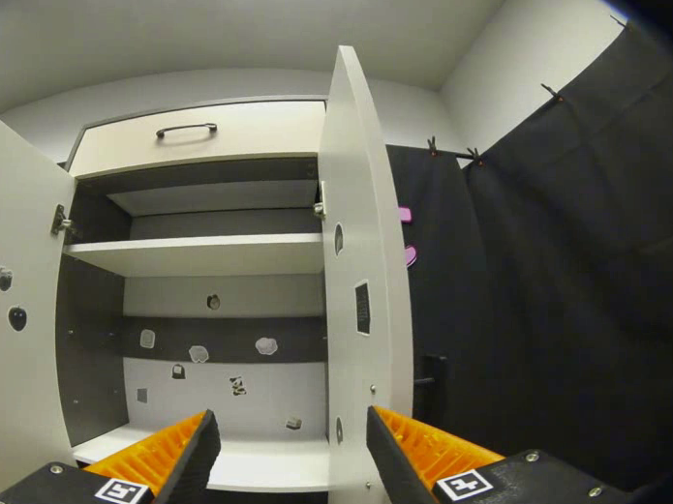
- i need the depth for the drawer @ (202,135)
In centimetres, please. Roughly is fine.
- 47 centimetres
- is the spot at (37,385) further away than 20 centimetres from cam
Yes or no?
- yes
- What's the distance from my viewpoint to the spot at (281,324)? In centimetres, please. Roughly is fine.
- 69 centimetres
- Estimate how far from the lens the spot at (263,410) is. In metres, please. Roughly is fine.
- 0.62 metres
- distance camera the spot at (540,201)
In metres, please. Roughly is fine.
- 0.83 metres
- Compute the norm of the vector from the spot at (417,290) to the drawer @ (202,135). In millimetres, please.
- 788 millimetres
